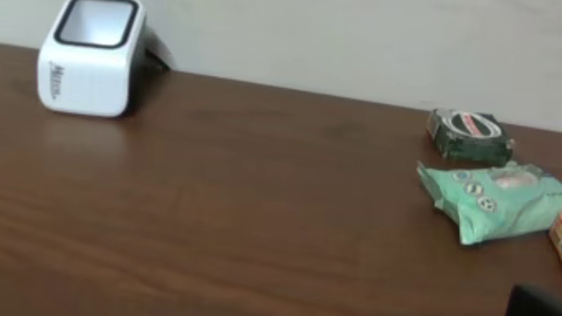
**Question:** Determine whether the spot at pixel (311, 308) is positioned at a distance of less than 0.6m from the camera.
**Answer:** yes

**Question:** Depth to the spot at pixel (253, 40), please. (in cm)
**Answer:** 60.2cm

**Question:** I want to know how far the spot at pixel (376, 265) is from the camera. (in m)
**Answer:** 0.383m

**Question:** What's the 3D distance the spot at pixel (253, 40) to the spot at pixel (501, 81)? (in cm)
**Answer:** 26.8cm

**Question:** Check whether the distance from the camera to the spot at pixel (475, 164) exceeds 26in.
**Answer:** no

